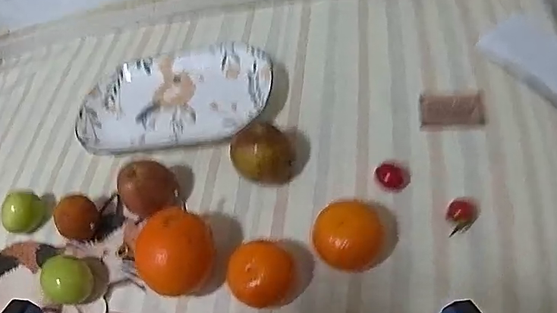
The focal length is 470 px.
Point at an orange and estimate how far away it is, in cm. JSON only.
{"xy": [174, 245], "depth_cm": 41.3}
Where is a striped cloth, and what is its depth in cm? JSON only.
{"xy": [545, 258], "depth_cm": 35.7}
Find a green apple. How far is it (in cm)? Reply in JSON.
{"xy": [64, 276], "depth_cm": 45.9}
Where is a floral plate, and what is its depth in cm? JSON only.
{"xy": [187, 98], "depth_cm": 59.9}
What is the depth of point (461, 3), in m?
0.558
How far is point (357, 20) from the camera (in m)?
0.597
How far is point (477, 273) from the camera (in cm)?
37.4
